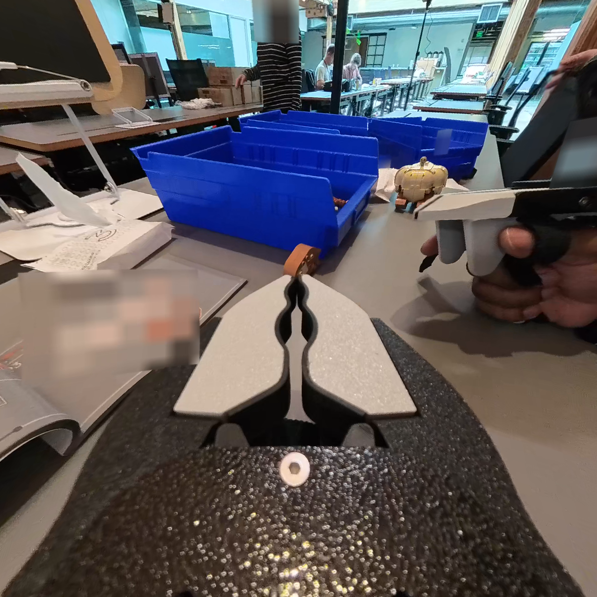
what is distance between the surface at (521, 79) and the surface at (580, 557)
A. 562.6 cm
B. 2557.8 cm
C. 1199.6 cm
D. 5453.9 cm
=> A. 562.6 cm
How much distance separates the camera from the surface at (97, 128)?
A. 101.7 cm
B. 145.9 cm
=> B. 145.9 cm
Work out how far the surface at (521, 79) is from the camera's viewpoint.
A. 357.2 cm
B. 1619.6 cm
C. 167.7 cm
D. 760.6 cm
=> A. 357.2 cm
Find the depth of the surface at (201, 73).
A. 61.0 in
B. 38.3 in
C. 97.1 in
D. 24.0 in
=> C. 97.1 in
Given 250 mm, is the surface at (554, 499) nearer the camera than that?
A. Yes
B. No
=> A. Yes
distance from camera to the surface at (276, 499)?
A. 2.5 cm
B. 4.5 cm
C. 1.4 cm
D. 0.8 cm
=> B. 4.5 cm
